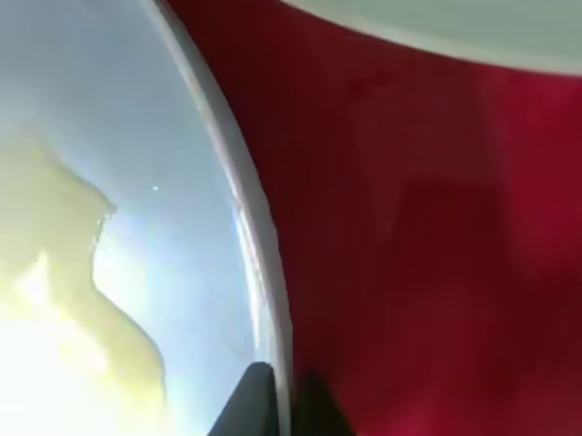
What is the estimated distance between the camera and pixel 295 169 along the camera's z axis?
98 millimetres

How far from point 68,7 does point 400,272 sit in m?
0.077

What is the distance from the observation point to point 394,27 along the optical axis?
0.078m

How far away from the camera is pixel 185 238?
0.106m

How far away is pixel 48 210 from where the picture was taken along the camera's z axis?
11.8 centimetres

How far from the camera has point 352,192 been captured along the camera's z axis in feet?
0.313

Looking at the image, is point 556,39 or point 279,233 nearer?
point 556,39

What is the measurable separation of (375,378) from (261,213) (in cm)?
3.4

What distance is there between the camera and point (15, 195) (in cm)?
12.0

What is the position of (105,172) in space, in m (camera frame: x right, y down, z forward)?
(-0.036, -0.009, 0.111)

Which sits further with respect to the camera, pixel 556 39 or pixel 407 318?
pixel 407 318

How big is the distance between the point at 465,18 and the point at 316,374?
0.056 meters

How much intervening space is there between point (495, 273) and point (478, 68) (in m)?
0.032

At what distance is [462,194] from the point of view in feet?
0.294

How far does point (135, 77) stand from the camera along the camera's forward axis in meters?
0.102

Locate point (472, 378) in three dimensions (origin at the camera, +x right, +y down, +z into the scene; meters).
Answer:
(0.030, 0.026, 0.096)

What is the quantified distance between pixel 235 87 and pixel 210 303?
0.040 meters

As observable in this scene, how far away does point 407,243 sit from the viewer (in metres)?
0.095

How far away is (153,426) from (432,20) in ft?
0.306

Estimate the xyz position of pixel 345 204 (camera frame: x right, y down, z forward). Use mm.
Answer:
(9, -2, 96)
